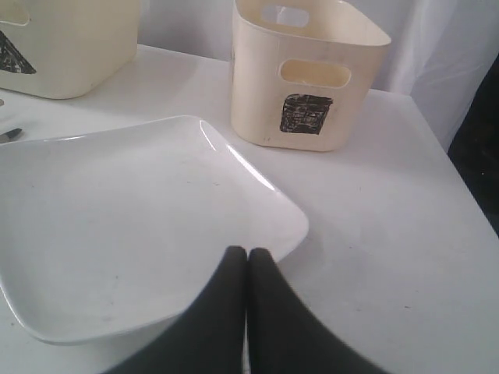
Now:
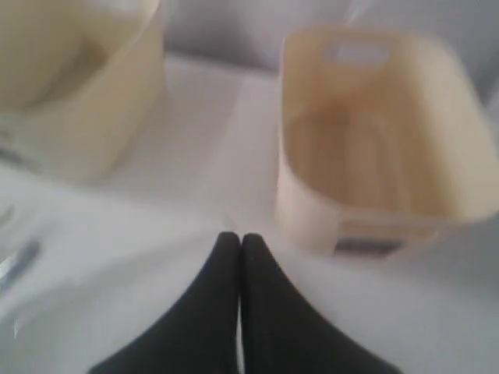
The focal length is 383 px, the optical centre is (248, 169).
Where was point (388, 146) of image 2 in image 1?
hidden
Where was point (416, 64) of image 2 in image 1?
[318, 31]
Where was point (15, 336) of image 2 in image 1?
out of view
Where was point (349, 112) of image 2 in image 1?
hidden
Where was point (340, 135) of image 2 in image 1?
hidden
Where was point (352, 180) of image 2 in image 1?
hidden
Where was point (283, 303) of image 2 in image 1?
on the gripper
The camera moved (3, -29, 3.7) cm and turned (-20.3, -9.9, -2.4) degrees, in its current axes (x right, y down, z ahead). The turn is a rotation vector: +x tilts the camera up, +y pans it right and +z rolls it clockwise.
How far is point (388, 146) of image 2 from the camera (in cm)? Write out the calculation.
Match in image 1: hidden, so can't triangulate
Depth ~ 49.8 cm
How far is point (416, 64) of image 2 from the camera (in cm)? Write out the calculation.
Match in image 1: (318, 31)
Lens distortion: small
Corrected for the turn = (318, 31) rotated by (20.3, 9.9, 2.4) degrees = (427, -163)
Disparity in y = -163 - 64 = -227 px
Pixels from centre = -163 - 169 = -332 px
Depth = (focal length * move down - pixels from centre * move ahead) / disparity = (383 * (-29) - (-332) * 3.7) / (-227) = (-11107 - (-1228.4)) / (-227) = -9878.6 / (-227) = 43.5 cm
